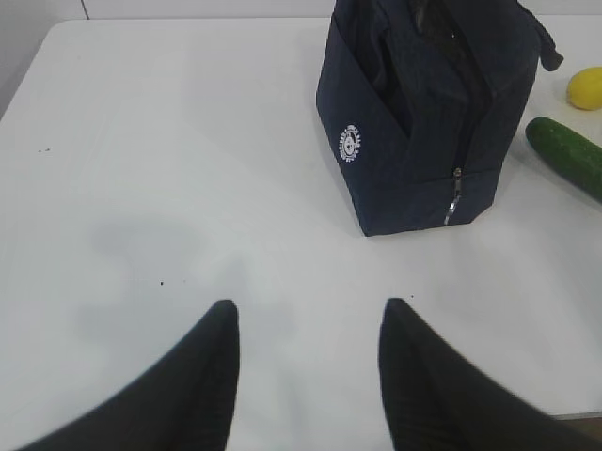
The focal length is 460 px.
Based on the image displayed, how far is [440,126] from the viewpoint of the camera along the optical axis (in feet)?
1.066

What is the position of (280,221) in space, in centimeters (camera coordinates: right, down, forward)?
(-1.8, 1.0, 40.0)

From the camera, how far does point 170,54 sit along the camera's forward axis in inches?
21.44

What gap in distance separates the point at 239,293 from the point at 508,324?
20.3 centimetres

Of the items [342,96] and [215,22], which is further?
[215,22]

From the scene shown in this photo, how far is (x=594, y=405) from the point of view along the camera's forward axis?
31.2cm

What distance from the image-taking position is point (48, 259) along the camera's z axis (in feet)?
1.218

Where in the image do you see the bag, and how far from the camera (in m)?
[422,122], 0.322 m

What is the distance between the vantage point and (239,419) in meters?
0.302

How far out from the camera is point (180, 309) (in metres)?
0.347

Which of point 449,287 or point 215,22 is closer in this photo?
point 449,287

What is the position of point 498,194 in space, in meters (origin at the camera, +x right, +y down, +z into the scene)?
(0.180, -0.015, 0.425)

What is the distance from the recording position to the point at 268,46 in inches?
22.03

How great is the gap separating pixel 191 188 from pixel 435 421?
0.371 meters

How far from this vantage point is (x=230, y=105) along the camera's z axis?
492 mm

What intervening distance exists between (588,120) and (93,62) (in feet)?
1.805

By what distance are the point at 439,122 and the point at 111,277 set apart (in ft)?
0.892

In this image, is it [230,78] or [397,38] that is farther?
[230,78]
